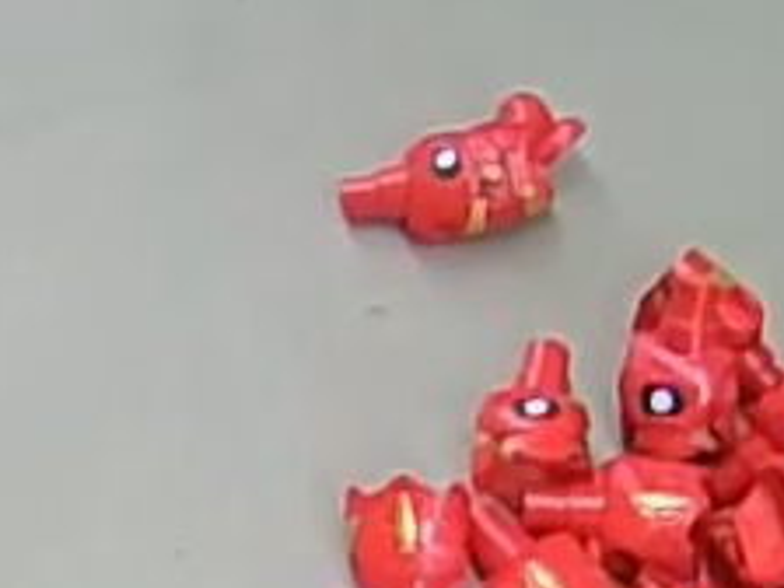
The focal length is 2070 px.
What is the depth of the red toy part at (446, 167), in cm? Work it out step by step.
Edges: (357, 226), (582, 118)
Real size ≈ 3.8 cm
Size in the image = √((582 − 357)² + (226 − 118)²) = 250 px
Distance = focal length × real size ÷ size in the image = 2070 × 3.8 ÷ 250 = 31.5 cm
